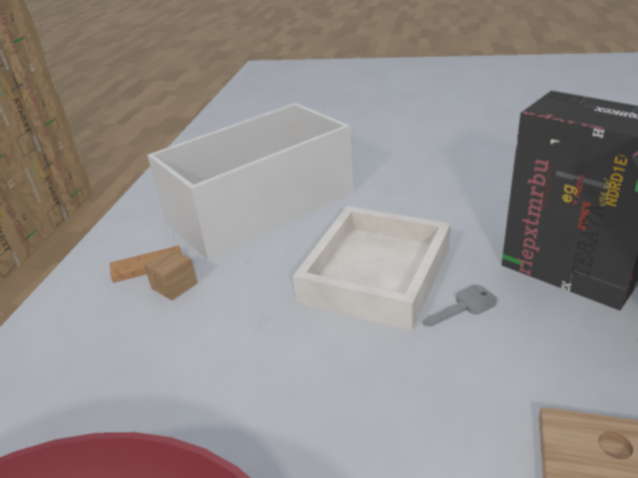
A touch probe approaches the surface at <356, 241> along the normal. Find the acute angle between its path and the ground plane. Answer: 90°
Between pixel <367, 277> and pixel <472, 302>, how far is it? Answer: 68 millimetres
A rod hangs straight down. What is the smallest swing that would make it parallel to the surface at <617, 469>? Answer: 90°
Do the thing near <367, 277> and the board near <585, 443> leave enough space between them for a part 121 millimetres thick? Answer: no
